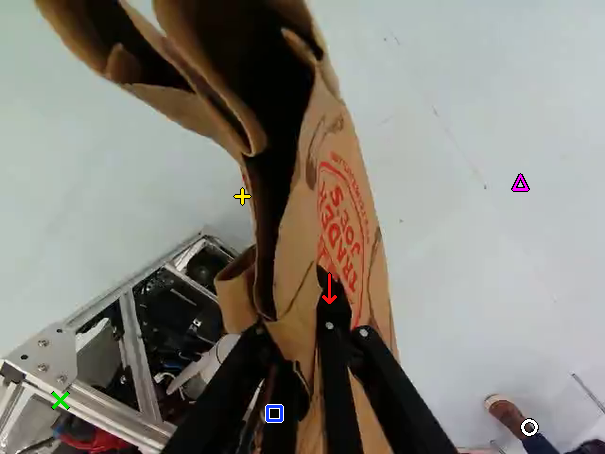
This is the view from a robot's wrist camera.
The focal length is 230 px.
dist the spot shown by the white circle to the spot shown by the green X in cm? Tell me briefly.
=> 162.0 centimetres
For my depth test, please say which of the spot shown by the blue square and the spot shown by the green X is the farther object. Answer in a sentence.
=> The spot shown by the green X is deeper.
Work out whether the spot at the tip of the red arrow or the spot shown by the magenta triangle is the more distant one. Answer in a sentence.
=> I think the spot shown by the magenta triangle.
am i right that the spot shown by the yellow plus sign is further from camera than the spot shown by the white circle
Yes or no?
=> No
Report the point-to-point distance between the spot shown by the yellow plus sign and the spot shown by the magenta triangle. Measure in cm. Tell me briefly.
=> ~90.1 centimetres
